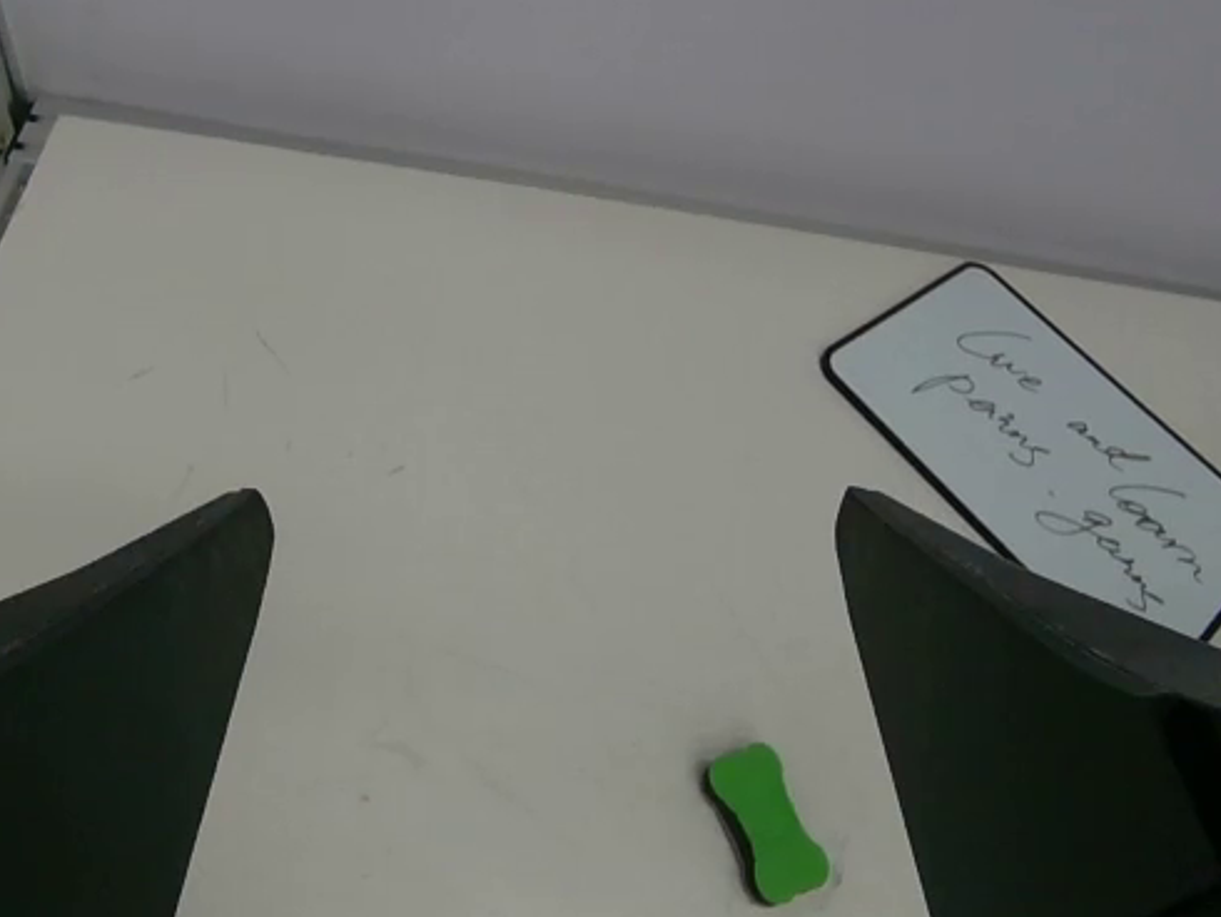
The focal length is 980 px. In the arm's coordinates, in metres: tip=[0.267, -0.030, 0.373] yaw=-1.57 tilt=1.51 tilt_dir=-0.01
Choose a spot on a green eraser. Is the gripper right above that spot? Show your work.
Green eraser: at (786, 863)
Where the gripper would land: (408, 900)
Error right in the image ≈ 0.178 m
Error up in the image ≈ 0.021 m
Image right, in the arm's axes = (cos(yaw), sin(yaw)) = (cos(-1.57), sin(-1.57)) = (0.001, -1.000)
Image up, in the arm's axes = (-sin(yaw), cos(yaw)) = (1.000, 0.001)
Move = error right · image right + error up · image up = 0.178 · (0.001, -1.000) + 0.021 · (1.000, 0.001) = (0.021, -0.178) m
New position = tip + move = (0.267, -0.030) + (0.021, -0.178) = (0.288, -0.208) m
Length of the move = √(0.021² + (-0.178)²) = 0.179 m
Lined up (within 0.02 m)? 0.179 ≥ 0.02, so no
